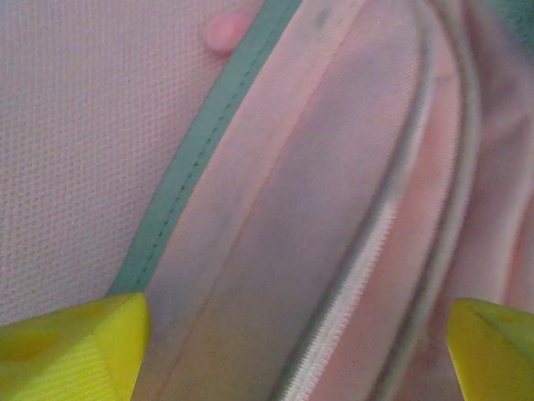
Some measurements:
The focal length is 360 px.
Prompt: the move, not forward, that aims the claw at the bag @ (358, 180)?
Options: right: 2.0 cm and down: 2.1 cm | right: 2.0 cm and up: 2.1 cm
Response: right: 2.0 cm and up: 2.1 cm

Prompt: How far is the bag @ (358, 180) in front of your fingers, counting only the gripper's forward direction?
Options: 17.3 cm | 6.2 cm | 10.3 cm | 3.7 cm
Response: 3.7 cm

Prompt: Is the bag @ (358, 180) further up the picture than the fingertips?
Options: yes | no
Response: yes

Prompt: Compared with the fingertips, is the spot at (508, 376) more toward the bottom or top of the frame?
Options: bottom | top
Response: bottom

